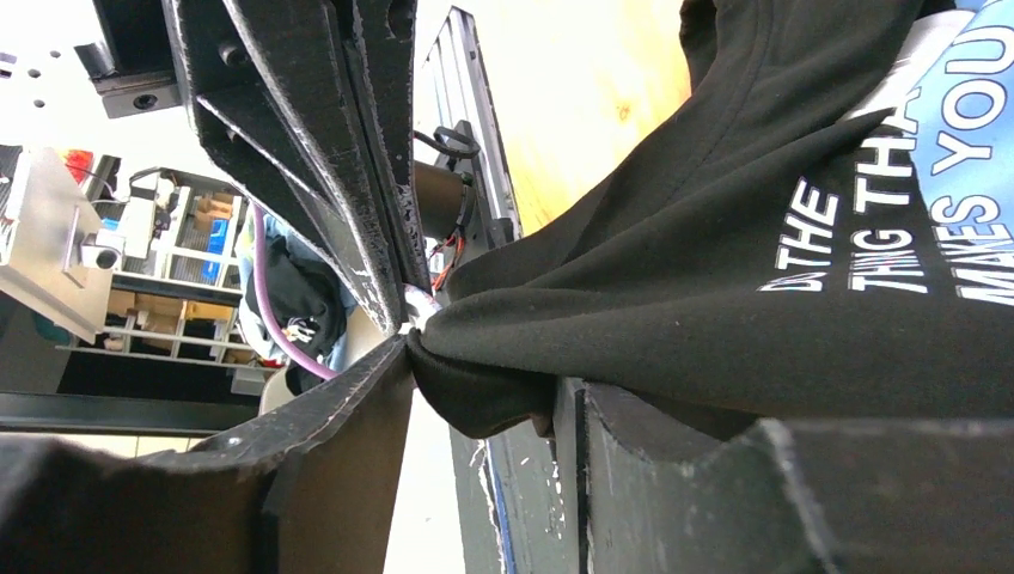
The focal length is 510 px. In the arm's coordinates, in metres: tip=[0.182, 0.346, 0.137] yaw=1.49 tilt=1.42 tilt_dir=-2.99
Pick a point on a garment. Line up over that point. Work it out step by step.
Garment: at (773, 278)
Where the gripper would land: (730, 391)
Offset right in the image ~ 0.060 m
Offset up in the image ~ 0.011 m
Image right, in the arm's axes = (cos(yaw), sin(yaw)) = (cos(1.49), sin(1.49)) = (0.081, 0.997)
Image up, in the arm's axes = (-sin(yaw), cos(yaw)) = (-0.997, 0.081)
Move = offset right * image right + offset up * image up = 0.060 * (0.081, 0.997) + 0.011 * (-0.997, 0.081) = (-0.006, 0.061) m
New position = tip + move = (0.182, 0.346) + (-0.006, 0.061) = (0.176, 0.407) m
Length of the move = sqrt((-0.006)**2 + 0.061**2) = 0.061 m
Lined up before moving (within 0.02 m)? 0.061 >= 0.02, so no
